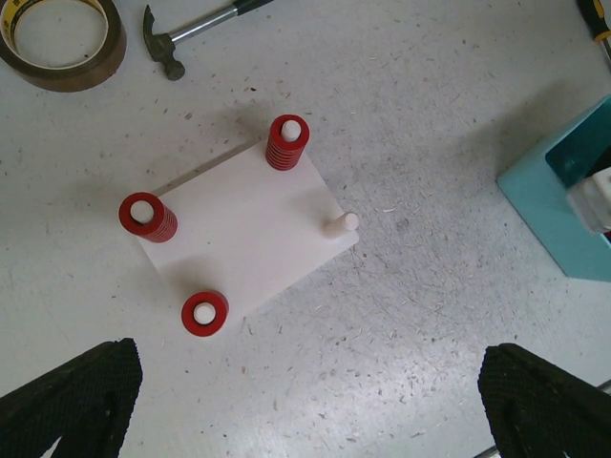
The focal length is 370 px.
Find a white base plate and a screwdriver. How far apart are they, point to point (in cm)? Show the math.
White base plate: pixel (249, 238), depth ≈ 31.2 cm
Screwdriver: pixel (595, 19), depth ≈ 42.2 cm
Gap across the image ≈ 45.1 cm
Depth gap = 42.2 − 31.2 = 11.0 cm
Total distance = √(gap across the image² + depth gap²) = √(45.1² + 11.0²) = 46.4 cm
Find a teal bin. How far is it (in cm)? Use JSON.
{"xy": [536, 185], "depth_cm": 33.7}
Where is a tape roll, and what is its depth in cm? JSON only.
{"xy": [79, 76], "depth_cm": 30.1}
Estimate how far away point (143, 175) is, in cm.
31.6
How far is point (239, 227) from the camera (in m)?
0.312
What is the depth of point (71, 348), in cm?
28.6
